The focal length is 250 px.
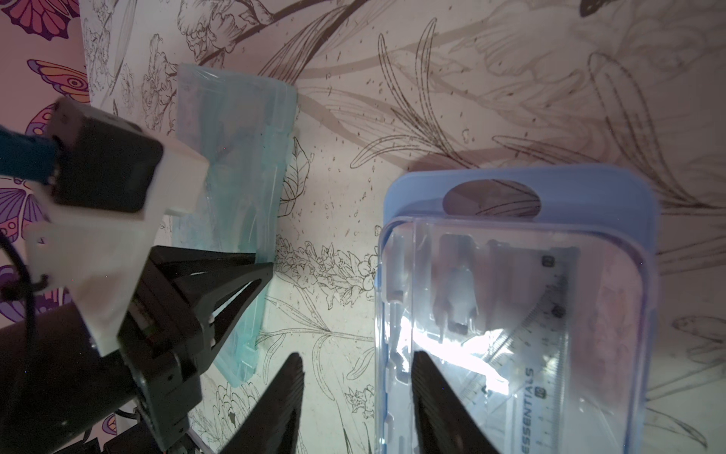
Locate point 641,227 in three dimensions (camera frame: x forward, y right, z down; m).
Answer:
(0.087, 0.098, 0.002)

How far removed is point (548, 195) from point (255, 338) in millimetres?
253

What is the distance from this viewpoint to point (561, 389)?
10.0 centimetres

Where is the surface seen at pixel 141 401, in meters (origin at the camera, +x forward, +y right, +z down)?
(0.127, -0.107, 0.083)

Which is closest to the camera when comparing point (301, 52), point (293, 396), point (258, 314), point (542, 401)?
point (293, 396)

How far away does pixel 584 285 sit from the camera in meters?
0.094

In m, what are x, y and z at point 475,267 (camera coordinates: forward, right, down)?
(0.112, 0.053, 0.018)

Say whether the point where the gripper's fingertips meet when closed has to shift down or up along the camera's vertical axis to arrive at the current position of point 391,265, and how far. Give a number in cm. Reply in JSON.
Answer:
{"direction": "up", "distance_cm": 3.0}

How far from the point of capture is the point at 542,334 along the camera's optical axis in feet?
0.339

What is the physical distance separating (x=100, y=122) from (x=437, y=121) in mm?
140

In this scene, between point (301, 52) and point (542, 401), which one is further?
point (301, 52)

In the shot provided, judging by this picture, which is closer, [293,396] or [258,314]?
[293,396]

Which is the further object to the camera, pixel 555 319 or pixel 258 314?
pixel 258 314

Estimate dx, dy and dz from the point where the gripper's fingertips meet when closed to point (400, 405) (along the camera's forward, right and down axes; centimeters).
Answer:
(5.0, 2.4, 4.6)

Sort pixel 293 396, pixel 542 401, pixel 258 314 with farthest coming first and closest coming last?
pixel 258 314 → pixel 542 401 → pixel 293 396

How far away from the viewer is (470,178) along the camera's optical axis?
0.380ft

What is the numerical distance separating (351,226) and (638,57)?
0.145 meters

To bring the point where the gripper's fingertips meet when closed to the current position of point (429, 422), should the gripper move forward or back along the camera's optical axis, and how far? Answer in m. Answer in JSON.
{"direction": "back", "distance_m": 0.018}

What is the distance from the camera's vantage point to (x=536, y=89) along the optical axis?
11.0 centimetres

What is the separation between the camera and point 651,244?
3.41 inches

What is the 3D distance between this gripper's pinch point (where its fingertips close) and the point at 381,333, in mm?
54

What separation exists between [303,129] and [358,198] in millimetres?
67

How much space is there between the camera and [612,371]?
0.300 ft

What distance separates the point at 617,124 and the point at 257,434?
153 millimetres

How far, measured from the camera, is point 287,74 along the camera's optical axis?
191mm

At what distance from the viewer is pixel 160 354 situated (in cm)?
11.8

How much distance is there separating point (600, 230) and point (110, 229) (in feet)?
0.600
